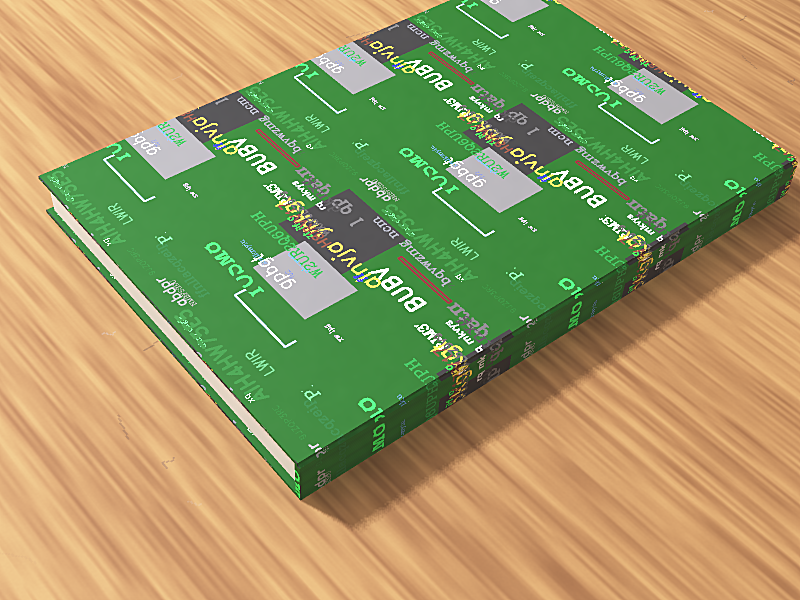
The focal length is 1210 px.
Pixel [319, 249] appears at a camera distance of 33.6 centimetres.
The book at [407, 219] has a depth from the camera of 34.6 centimetres.
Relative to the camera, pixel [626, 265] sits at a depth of 33.8 centimetres.
